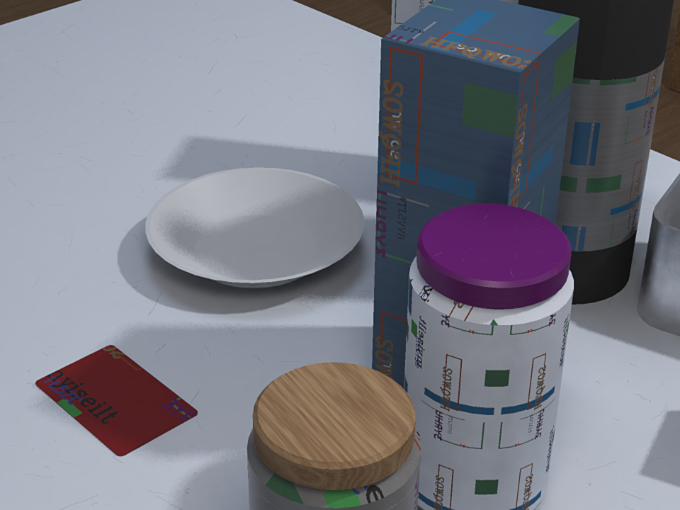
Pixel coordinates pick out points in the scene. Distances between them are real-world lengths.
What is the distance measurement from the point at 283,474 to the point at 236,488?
159 mm

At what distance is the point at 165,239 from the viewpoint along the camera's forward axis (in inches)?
32.73

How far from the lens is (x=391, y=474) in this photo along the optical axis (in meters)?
0.516

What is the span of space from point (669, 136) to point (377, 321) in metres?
2.024

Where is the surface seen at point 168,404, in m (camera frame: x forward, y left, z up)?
(0.717, 0.096, -0.084)

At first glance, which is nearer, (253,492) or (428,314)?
(253,492)

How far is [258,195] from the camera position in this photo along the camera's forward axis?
0.888m

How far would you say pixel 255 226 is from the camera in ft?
2.852

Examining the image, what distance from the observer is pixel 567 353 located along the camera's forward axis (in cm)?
76.0

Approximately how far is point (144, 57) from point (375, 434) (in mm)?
667

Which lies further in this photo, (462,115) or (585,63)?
(585,63)

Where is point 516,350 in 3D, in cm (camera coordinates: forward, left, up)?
(57.3, -7.9, -4.3)

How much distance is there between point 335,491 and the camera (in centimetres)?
50.7

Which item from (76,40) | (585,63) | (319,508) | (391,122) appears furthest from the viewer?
(76,40)

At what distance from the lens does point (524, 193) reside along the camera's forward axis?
635 mm

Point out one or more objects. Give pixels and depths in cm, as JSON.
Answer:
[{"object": "card", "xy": [116, 399], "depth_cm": 71.9}, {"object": "plate", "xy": [254, 226], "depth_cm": 86.9}]

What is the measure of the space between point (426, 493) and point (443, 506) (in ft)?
0.036

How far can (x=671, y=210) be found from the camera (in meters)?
0.796
